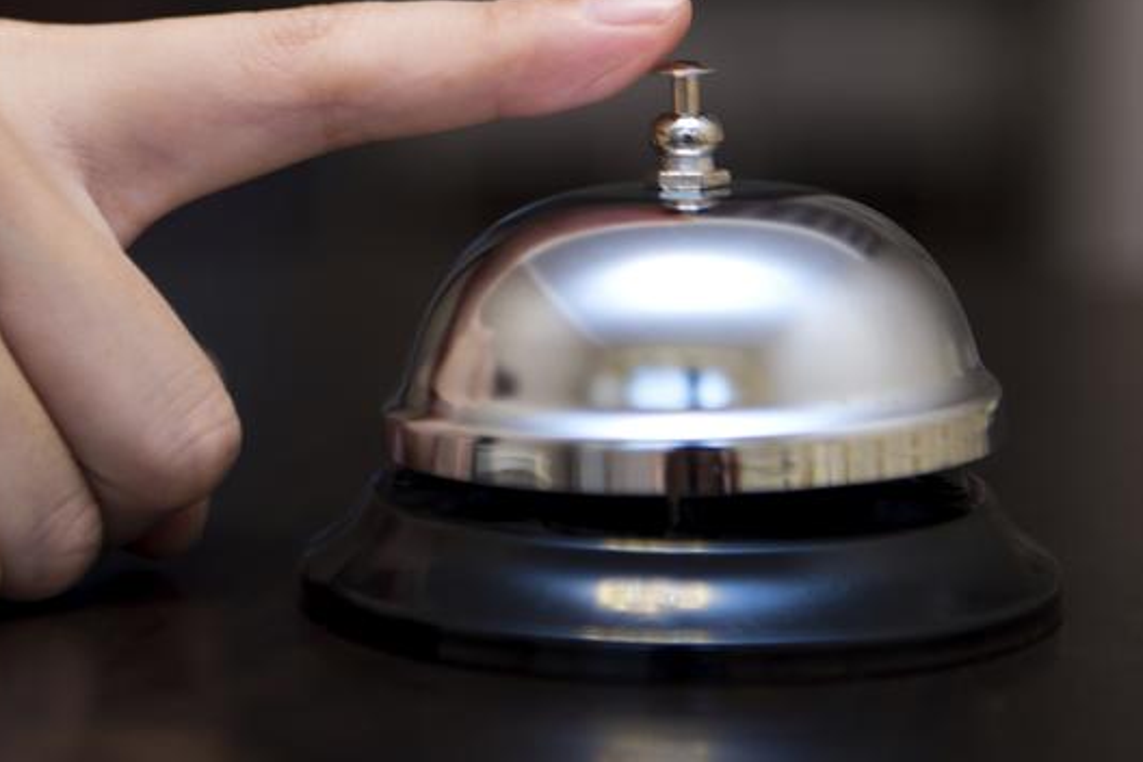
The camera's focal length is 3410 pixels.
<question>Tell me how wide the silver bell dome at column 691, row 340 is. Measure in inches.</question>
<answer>2.5 inches</answer>
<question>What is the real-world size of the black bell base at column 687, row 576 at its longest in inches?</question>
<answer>3.3 inches</answer>
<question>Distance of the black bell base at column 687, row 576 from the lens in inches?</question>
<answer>14.8 inches</answer>
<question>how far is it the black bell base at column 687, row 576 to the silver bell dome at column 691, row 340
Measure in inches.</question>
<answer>1.1 inches</answer>
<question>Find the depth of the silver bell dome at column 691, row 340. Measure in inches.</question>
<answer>15.1 inches</answer>
